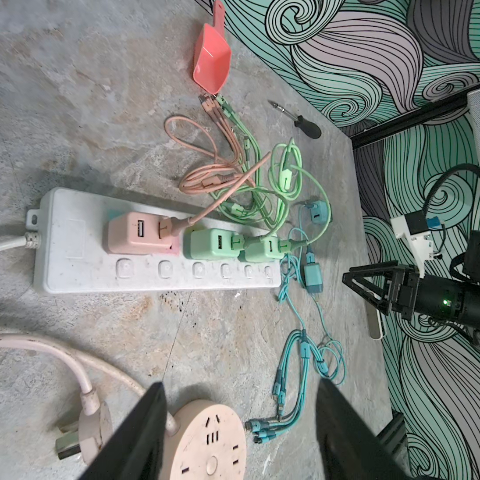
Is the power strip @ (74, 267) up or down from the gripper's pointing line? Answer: Down
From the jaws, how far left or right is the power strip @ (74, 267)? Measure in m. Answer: Left: 0.128 m
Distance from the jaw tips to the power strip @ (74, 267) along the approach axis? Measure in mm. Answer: Roughly 132 mm
